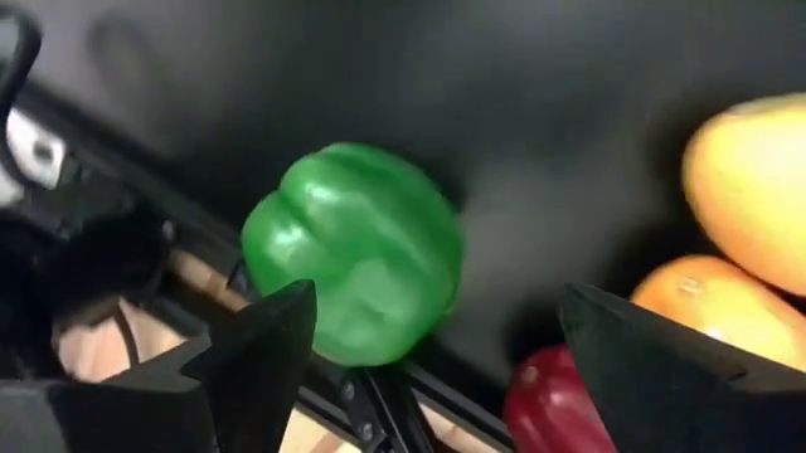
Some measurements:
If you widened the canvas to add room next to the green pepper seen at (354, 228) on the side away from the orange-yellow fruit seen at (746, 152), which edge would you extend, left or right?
left

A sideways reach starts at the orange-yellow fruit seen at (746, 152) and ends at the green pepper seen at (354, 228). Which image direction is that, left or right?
left

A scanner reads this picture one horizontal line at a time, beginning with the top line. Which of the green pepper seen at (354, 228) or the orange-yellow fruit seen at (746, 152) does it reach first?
the orange-yellow fruit

